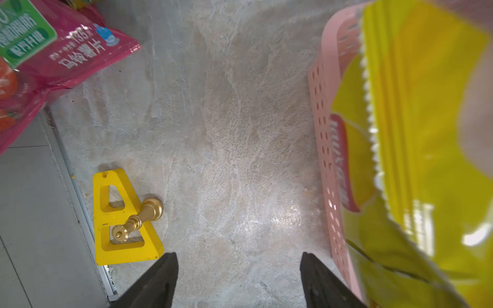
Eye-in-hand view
Question: Would lining up on the gold knob at 151,212 mean heading right?
Answer: no

Question: Is the robot's tool lined up with the pink basket at 332,66, allowing 5 cm of error?
Answer: no

Question: How far in front of the end effector tip, along its axis, is the pink basket at 332,66 in cm?
Answer: 8.2

